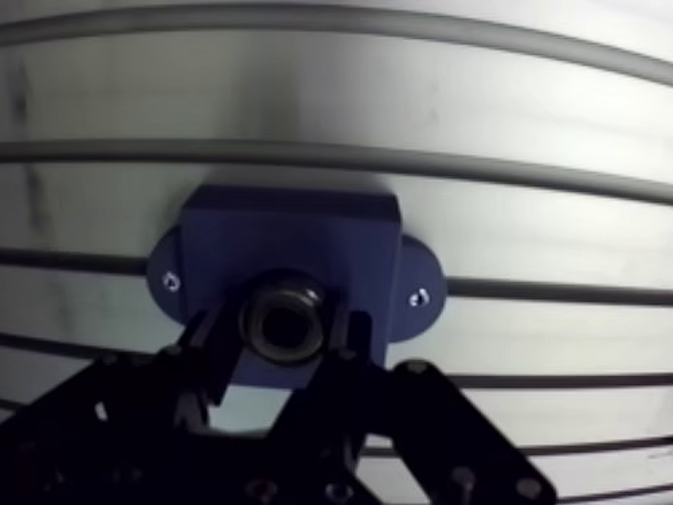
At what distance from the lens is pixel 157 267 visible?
0.196 m

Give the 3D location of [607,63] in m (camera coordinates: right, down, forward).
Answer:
(0.101, -0.073, 0.166)

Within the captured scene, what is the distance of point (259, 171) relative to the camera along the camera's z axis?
0.612ft

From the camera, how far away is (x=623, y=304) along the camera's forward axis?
0.207 meters

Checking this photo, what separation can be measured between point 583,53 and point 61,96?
199 mm

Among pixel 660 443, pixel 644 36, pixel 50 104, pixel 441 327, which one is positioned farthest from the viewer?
pixel 660 443

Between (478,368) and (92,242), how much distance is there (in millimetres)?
178

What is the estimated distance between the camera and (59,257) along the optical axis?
0.211 metres

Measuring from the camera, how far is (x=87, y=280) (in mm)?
210

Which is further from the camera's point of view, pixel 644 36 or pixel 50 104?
pixel 50 104

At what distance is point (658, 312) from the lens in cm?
20.7

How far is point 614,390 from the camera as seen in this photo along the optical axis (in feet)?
0.750

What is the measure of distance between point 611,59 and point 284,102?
12.4cm

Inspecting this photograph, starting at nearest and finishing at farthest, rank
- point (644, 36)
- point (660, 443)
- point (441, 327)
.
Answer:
point (644, 36), point (441, 327), point (660, 443)

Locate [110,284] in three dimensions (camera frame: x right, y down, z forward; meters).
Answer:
(-0.099, 0.013, 0.210)

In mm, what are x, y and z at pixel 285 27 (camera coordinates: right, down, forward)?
(-19, -78, 166)

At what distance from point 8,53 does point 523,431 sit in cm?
29.6

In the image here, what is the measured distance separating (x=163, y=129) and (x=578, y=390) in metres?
0.222

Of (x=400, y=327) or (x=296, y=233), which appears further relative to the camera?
(x=400, y=327)

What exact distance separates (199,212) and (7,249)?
4.77 inches

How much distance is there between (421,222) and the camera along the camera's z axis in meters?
0.193

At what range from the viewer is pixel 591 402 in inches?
9.13

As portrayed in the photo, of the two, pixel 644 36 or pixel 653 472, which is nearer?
pixel 644 36
